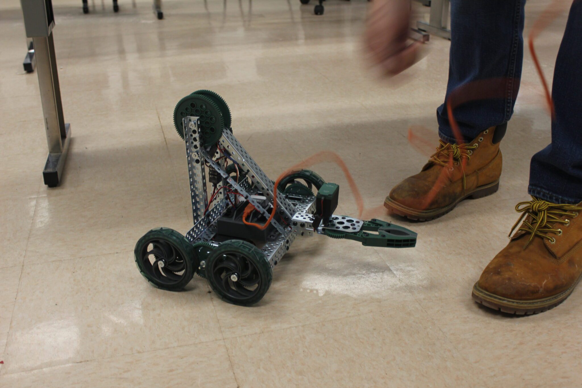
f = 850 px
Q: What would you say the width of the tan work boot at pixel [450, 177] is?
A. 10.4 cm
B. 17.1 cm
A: A
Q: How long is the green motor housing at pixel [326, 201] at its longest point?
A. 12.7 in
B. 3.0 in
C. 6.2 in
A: B
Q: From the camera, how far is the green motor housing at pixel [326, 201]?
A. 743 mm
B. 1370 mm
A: B
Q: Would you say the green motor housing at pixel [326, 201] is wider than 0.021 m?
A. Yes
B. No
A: A
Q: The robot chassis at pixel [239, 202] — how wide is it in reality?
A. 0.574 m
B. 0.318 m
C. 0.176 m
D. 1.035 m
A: B
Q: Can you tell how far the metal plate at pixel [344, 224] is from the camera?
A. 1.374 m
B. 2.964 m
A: A
